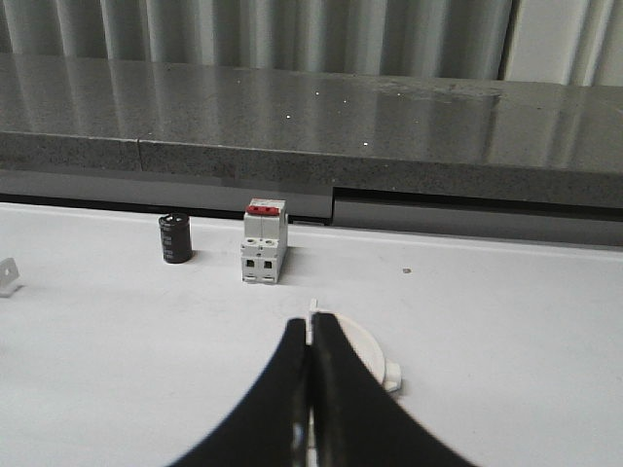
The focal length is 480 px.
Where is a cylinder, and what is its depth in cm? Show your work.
Pixel: (176, 223)
Edge pixels: (173, 213), (178, 262)
Size in pixels = sqrt((178 - 173)**2 + (262 - 213)**2) = 49 px
Actual size ~ 5.3 cm
Distance from the camera = focal length * actual size / size in pixels = 480 * 5.3 / 49 = 51.9 cm
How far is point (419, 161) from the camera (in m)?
0.54
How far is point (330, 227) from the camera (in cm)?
60.1
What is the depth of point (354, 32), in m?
1.10
